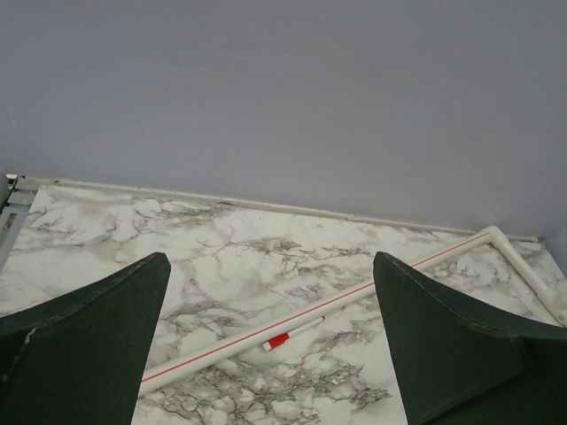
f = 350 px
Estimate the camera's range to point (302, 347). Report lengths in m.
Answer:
0.519
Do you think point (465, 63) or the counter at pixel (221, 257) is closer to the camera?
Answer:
point (465, 63)
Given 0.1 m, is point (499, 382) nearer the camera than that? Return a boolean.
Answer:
true
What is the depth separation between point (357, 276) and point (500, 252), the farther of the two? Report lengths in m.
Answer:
0.162
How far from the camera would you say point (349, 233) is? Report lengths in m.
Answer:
0.690
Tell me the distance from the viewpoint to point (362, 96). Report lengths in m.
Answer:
0.495
